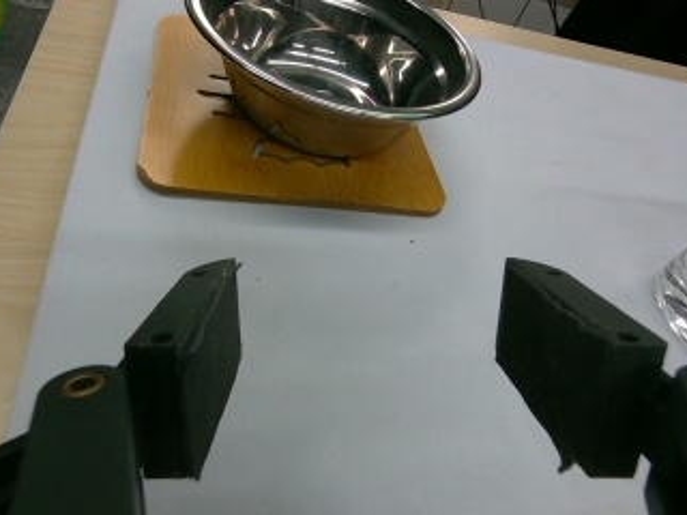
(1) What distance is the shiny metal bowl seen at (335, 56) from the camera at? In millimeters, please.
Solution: 256 mm
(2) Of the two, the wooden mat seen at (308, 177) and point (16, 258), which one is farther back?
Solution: the wooden mat seen at (308, 177)
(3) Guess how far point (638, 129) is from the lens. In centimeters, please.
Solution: 35.5 cm
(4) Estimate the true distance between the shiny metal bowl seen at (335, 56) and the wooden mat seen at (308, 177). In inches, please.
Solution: 3.5 in
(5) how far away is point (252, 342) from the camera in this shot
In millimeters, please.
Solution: 156 mm
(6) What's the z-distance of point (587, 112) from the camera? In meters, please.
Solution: 0.347 m
